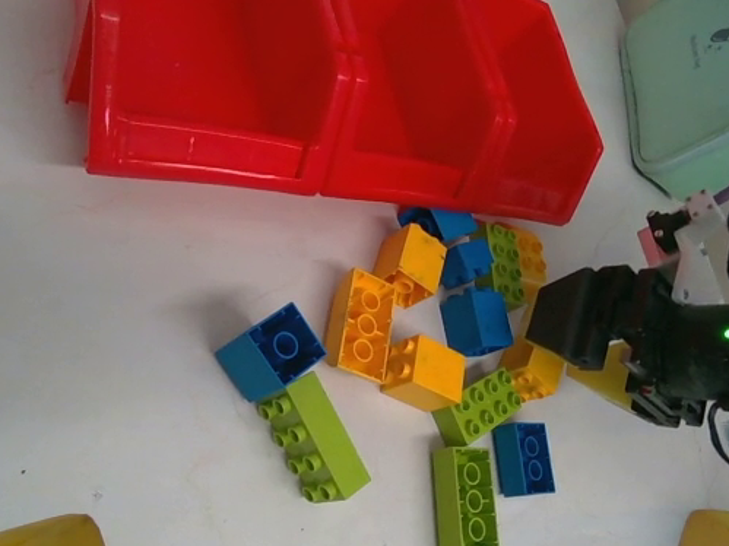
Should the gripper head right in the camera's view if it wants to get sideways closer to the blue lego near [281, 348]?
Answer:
No.
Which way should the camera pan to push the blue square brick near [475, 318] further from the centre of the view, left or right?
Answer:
Left.
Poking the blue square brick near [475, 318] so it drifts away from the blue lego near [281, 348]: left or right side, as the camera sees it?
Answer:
Left.
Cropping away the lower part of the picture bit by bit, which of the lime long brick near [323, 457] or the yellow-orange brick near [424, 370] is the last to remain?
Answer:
The yellow-orange brick.
